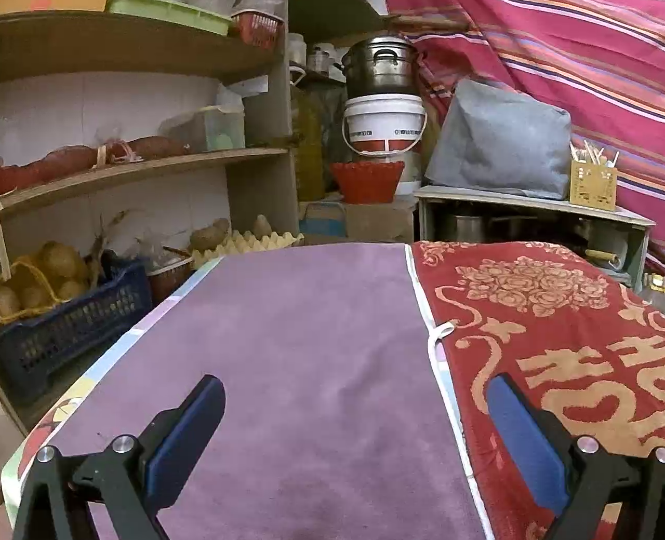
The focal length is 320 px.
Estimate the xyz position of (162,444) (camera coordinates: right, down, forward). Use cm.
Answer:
(-4.6, 4.5, 6.7)

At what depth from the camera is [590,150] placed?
67.1 cm

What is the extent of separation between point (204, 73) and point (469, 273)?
91.0 cm

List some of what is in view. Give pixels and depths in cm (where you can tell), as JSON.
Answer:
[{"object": "purple cloth", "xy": [303, 373], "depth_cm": 25.9}, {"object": "dark blue crate", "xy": [64, 321]}]

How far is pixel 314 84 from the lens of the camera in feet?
3.704

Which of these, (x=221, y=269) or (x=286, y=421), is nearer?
(x=286, y=421)

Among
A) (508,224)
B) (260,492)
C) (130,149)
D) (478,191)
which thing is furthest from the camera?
(508,224)

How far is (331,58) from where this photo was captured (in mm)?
1121

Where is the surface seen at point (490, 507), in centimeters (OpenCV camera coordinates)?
(8.3, 12.7, 12.1)

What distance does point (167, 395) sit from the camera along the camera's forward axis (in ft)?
0.769

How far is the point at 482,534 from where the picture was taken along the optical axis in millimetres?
107

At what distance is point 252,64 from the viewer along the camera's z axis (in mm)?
788

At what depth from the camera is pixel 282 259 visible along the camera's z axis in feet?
1.812

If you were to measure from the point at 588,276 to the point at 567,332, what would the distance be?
0.648 ft

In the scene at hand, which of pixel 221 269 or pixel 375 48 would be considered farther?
pixel 375 48

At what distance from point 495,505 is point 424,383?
118 millimetres

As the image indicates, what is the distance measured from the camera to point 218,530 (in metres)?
0.122

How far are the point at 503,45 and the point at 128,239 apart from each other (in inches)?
55.63
